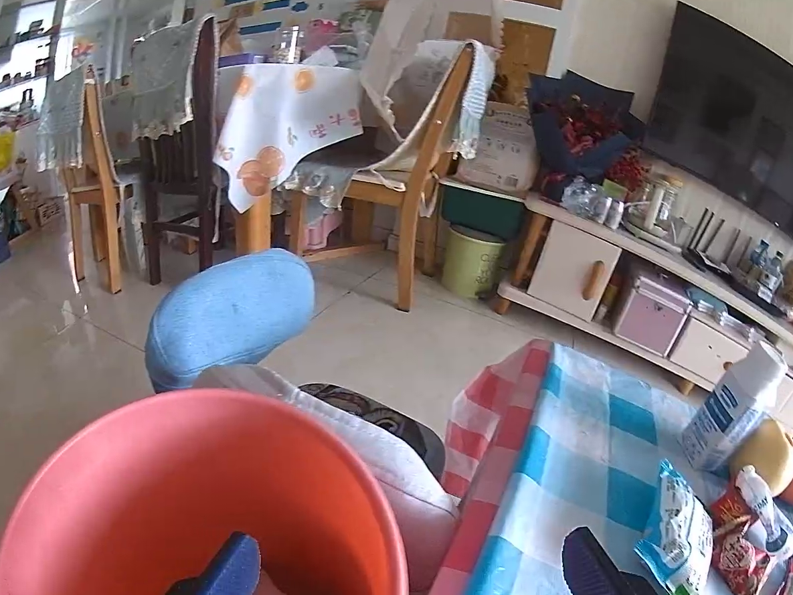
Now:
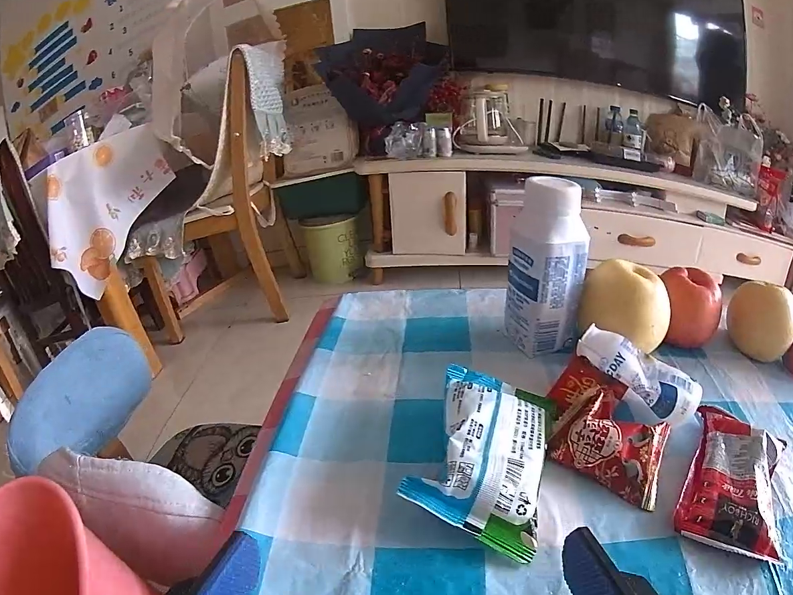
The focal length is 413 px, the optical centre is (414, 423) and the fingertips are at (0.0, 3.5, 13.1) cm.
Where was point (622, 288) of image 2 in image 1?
[775, 447]
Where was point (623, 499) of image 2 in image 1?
out of view
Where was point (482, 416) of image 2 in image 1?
[686, 511]
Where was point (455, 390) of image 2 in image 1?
[668, 482]
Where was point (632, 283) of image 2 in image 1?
[784, 447]
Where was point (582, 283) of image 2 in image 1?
[752, 431]
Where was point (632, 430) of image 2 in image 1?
[759, 554]
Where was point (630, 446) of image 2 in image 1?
[755, 565]
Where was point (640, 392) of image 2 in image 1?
[767, 529]
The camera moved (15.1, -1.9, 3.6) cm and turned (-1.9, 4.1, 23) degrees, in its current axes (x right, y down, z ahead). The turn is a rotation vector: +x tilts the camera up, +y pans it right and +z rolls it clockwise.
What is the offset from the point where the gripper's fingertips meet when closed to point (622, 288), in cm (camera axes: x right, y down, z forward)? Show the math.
Match in image 1: (775, 447)
Lens distortion: too large to triangulate
Depth ≈ 26.5 cm
Right of the camera ≈ 15.3 cm
Down from the camera ≈ -9.9 cm
Offset = (right, down, depth) − fingertips = (15.3, -9.9, 26.5) − (0.0, 3.5, 13.1) = (15.3, -13.4, 13.4) cm
Between the fingers? no
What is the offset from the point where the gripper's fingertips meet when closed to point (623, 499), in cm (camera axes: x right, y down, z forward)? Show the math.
Match in image 1: out of view, so can't triangulate
Depth ≈ 21.5 cm
Right of the camera ≈ 12.1 cm
Down from the camera ≈ 4.4 cm
Offset = (right, down, depth) − fingertips = (12.1, 4.4, 21.5) − (0.0, 3.5, 13.1) = (12.1, 0.9, 8.4) cm
Between the fingers? no
